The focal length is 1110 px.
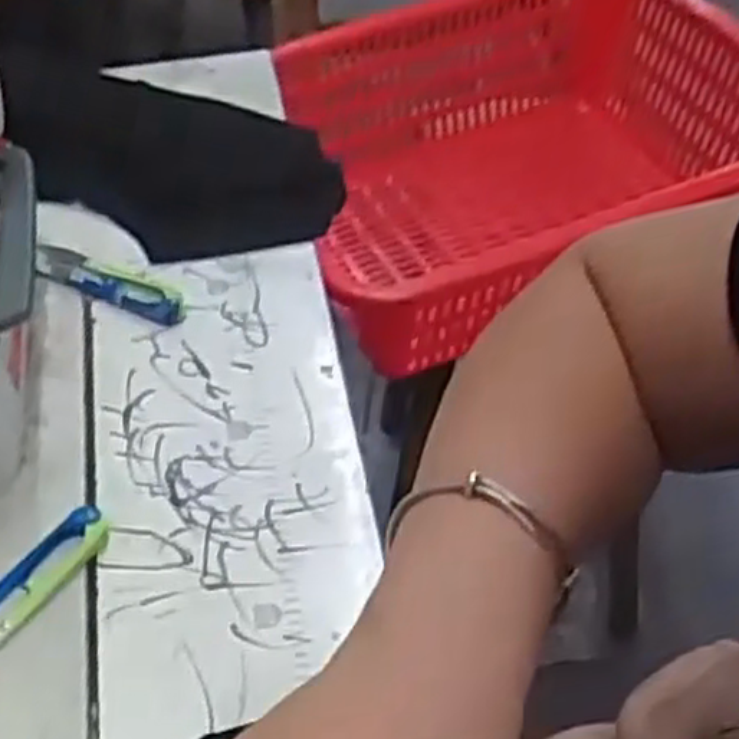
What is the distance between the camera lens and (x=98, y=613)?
1.406 ft

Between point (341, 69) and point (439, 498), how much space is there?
0.71m

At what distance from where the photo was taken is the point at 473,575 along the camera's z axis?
33.1 cm

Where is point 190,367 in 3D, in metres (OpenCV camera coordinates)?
(-0.085, -0.001, 0.524)

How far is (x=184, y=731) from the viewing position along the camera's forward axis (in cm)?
39.3

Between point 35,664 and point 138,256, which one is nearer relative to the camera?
point 35,664

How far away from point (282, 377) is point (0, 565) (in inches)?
5.97

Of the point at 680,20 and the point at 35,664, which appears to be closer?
the point at 35,664

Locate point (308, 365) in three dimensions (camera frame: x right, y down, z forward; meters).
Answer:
(-0.029, -0.001, 0.522)

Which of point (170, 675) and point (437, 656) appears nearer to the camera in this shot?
point (437, 656)

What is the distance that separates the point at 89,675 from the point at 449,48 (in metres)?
0.74

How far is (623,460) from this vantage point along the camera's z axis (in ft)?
1.32

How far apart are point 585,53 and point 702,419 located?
27.32 inches

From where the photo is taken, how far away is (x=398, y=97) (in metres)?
1.02

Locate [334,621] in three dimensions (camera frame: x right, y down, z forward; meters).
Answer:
(-0.014, 0.098, 0.426)

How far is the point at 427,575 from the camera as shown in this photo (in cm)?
33.3

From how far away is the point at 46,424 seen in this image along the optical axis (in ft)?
1.64

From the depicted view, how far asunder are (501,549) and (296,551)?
133mm

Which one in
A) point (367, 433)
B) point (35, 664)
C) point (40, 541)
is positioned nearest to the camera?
point (35, 664)

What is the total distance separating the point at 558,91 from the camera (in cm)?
105.6

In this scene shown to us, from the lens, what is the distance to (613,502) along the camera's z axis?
404mm

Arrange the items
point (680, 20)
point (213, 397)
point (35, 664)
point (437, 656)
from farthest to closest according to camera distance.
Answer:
point (680, 20) > point (213, 397) > point (35, 664) > point (437, 656)

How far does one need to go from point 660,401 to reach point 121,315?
268 millimetres
